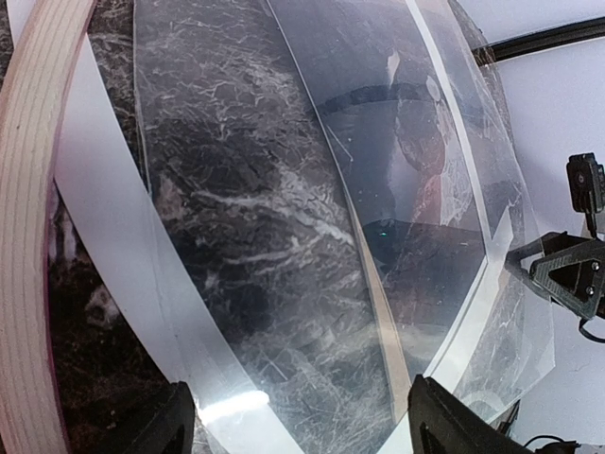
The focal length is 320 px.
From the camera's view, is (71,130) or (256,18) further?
(256,18)

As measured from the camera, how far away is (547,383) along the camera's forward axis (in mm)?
471

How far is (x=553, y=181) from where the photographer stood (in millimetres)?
484

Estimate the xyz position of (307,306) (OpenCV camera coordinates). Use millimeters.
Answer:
(6, 33, 134)

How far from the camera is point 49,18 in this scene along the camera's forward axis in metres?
0.069

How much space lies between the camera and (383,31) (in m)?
0.188

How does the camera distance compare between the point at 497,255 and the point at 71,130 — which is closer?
the point at 71,130

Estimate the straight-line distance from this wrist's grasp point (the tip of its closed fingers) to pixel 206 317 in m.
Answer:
0.042

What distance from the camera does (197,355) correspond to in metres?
0.101

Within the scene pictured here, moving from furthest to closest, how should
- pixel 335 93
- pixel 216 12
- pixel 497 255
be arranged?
1. pixel 497 255
2. pixel 335 93
3. pixel 216 12

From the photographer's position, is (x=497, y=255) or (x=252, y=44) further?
(x=497, y=255)

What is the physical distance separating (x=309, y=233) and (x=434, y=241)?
4.55 inches

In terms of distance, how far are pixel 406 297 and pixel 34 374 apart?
0.594 ft

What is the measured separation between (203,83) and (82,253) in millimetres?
71

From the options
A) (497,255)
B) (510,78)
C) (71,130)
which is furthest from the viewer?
(510,78)

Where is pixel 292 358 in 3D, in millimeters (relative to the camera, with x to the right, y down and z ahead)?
(-1, 54, 127)

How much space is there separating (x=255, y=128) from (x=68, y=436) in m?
0.128

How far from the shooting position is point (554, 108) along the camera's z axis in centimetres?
47.0

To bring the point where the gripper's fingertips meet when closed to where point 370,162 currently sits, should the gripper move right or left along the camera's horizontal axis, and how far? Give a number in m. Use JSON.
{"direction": "right", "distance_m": 0.037}

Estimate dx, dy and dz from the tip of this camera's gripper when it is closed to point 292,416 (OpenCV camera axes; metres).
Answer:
(-0.003, 0.028, 0.032)

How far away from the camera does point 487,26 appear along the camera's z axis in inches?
18.45

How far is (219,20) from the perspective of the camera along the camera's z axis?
0.366 feet

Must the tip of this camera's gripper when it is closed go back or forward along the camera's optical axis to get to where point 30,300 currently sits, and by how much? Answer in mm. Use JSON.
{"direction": "back", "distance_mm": 25}

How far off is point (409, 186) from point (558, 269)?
15.9 centimetres

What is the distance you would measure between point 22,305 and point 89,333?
2.2cm

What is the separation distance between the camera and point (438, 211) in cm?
21.5

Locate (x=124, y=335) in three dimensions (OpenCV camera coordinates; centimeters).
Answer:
(-5.2, 3.2, 8.6)
